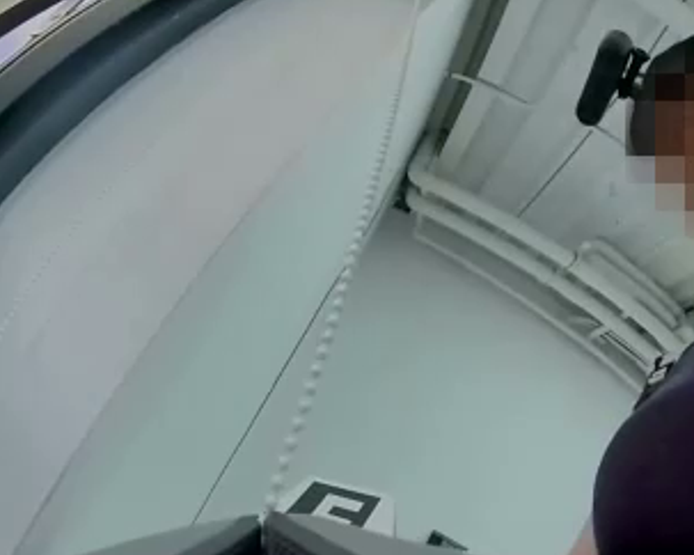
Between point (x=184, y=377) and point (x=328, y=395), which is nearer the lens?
point (x=184, y=377)
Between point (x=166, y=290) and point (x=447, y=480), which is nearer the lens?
point (x=166, y=290)
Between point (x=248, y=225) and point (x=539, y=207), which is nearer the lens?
point (x=248, y=225)
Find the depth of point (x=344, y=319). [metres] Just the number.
1.92
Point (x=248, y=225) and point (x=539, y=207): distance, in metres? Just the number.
2.19
